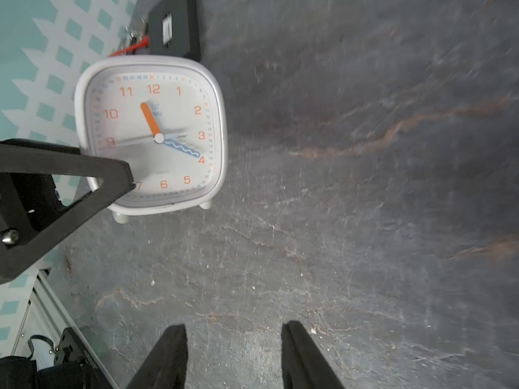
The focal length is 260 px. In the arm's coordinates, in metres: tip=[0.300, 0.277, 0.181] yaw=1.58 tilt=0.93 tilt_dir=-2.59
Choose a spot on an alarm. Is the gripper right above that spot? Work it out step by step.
Alarm: at (174, 109)
Going straight down, the gripper lands at: (343, 307)
Gap right in the image ≈ -0.068 m
Gap up in the image ≈ 0.130 m
Image right, in the arm's axes = (cos(yaw), sin(yaw)) = (cos(1.58), sin(1.58)) = (-0.009, 1.000)
Image up, in the arm's axes = (-sin(yaw), cos(yaw)) = (-1.000, -0.009)
Move = gap right × image right + gap up × image up = -0.068 × (-0.009, 1.000) + 0.130 × (-1.000, -0.009) = (-0.129, -0.069) m
Target = tip + move = (0.300, 0.277) + (-0.129, -0.069) = (0.171, 0.208) m
Distance to move = √((-0.129)² + (-0.069)²) = 0.146 m
Lined up (within 0.02 m)? 0.146 ≥ 0.02, so no
